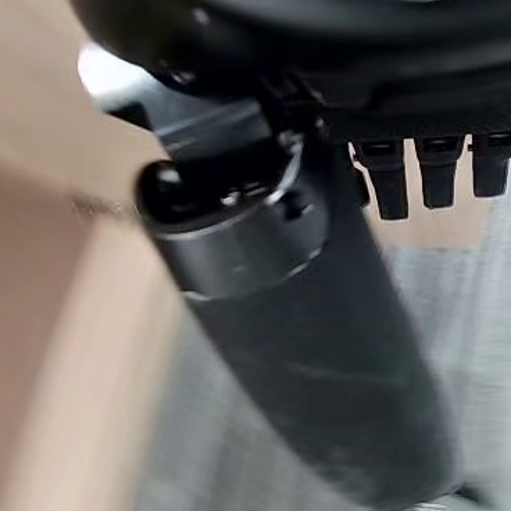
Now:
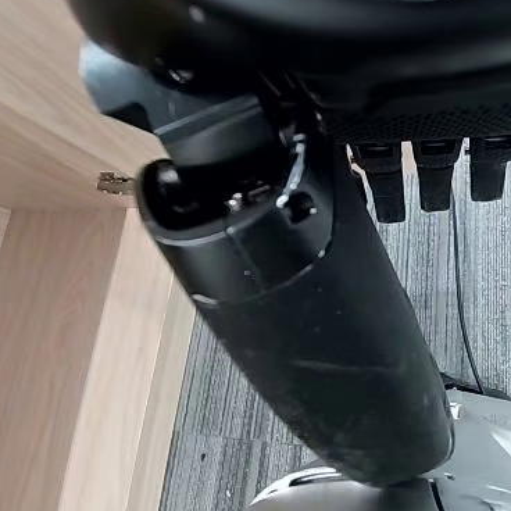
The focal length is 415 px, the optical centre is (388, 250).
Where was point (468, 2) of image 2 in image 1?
on the gripper
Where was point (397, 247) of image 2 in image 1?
hidden
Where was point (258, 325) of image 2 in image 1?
on the gripper
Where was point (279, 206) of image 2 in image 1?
moved
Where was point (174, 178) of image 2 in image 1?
on the gripper
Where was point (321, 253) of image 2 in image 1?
on the gripper
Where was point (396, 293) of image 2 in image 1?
on the gripper
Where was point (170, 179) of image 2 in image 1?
on the gripper
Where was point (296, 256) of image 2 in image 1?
on the gripper
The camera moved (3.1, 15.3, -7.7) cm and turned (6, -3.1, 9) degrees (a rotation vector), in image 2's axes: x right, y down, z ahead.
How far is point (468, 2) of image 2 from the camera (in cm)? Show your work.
Match in image 1: it moves with the camera, so can't triangulate
Depth by eye ≈ 4.4 cm
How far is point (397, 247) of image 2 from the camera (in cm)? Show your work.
Match in image 1: hidden, so can't triangulate
Depth by eye ≈ 61.0 cm
